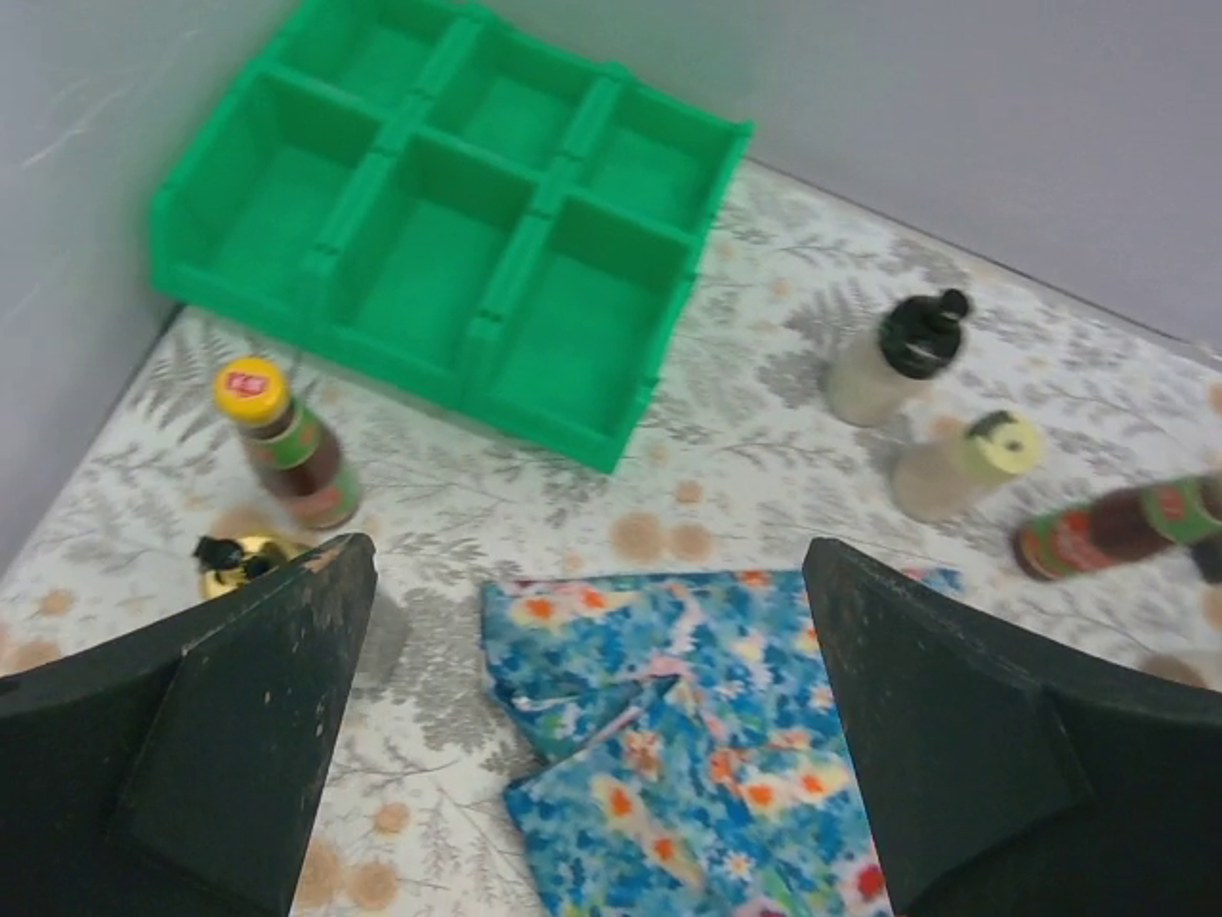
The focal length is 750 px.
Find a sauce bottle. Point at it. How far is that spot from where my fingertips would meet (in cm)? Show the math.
Where the fingertips would meet: at (589, 556), depth ≈ 14.9 cm
Sauce bottle: at (294, 453), depth ≈ 40.2 cm
Forward = object depth − fingertip depth = 40.2 − 14.9 = 25.3 cm
Right of the fingertips ≈ -16.0 cm
Down from the fingertips ≈ -2.4 cm
Straight-line distance = √(forward² + right² + down²) = √(25.3² + (-16.0)² + (-2.4)²) = 30.0 cm
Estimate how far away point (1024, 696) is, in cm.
7.5
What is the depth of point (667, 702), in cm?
48.5
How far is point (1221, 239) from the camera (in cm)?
61.6
